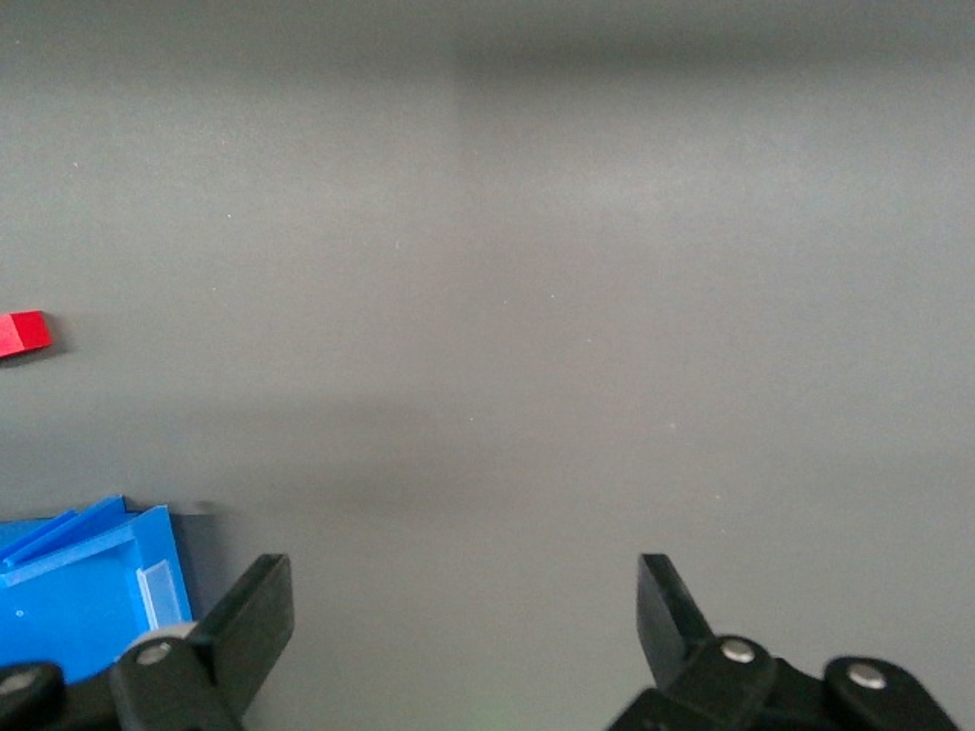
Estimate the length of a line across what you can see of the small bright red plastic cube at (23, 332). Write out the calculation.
True span: about 3.7 cm
Edge pixels: (21, 312), (26, 351)
Span in pixels = sqrt((26 - 21)^2 + (351 - 312)^2) = 39 px
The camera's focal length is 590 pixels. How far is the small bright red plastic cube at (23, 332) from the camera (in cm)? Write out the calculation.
Distance from the camera = focal length * true span / span in pixels = 590 * 3.7 / 39 = 56.0 cm
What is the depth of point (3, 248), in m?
0.555
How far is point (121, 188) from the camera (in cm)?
53.7
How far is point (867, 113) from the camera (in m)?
0.495
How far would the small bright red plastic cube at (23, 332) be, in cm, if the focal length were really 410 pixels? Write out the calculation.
Distance from the camera = focal length * true span / span in pixels = 410 * 3.7 / 39 = 38.9 cm
